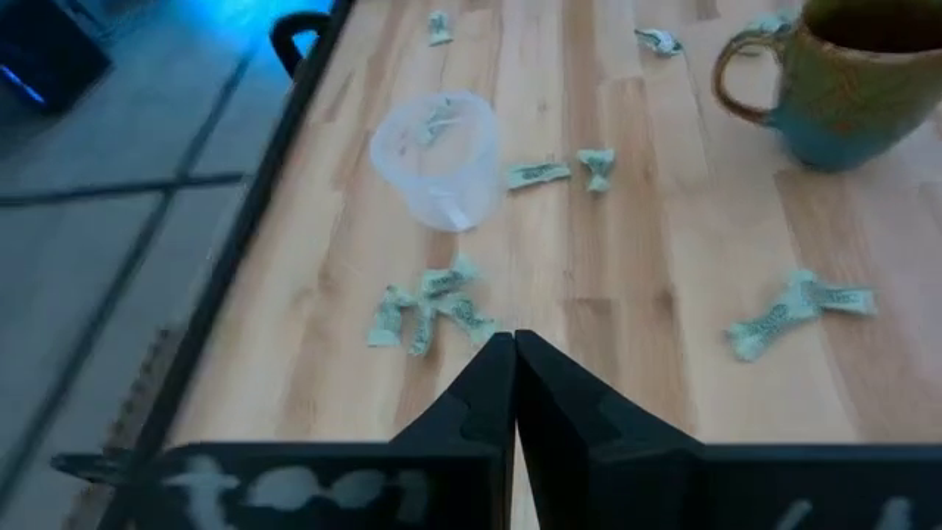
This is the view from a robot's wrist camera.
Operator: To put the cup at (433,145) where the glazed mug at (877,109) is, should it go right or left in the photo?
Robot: Right
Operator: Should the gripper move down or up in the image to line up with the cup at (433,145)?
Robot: Up
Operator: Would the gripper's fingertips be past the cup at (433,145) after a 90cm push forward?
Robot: Yes
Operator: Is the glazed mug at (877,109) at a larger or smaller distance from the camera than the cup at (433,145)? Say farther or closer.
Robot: Closer
